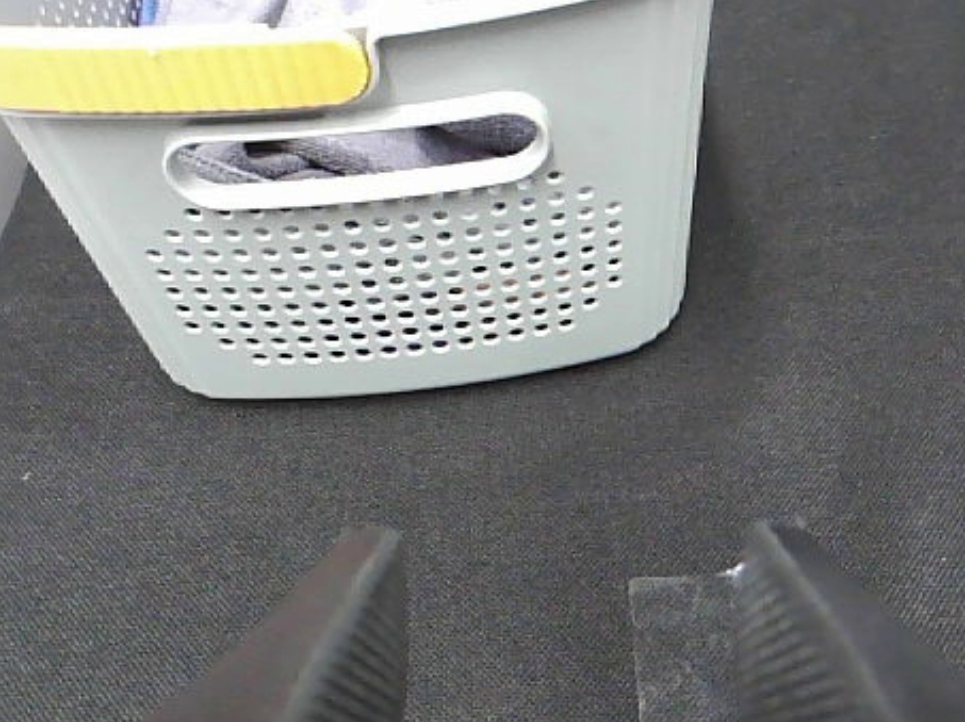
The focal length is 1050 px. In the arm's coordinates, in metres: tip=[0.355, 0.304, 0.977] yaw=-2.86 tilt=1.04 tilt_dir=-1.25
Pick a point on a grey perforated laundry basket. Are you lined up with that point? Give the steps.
Grey perforated laundry basket: pixel (531, 260)
Spot straight below the gripper: below the image
Error right in the image ~ -0.020 m
Error up in the image ~ 0.212 m
Image right, in the arm's axes = (cos(yaw), sin(yaw)) = (cos(-2.86), sin(-2.86)) = (-0.961, -0.278)
Image up, in the arm's axes = (-sin(yaw), cos(yaw)) = (0.278, -0.961)
Move = error right * image right + error up * image up = -0.020 * (-0.961, -0.278) + 0.212 * (0.278, -0.961) = (0.078, -0.198) m
Goal = tip + move = (0.355, 0.304) + (0.078, -0.198) = (0.433, 0.106) m
Distance to move = sqrt(0.078**2 + (-0.198)**2) = 0.213 m
Lined up (within 0.02 m)? 0.213 >= 0.02, so no
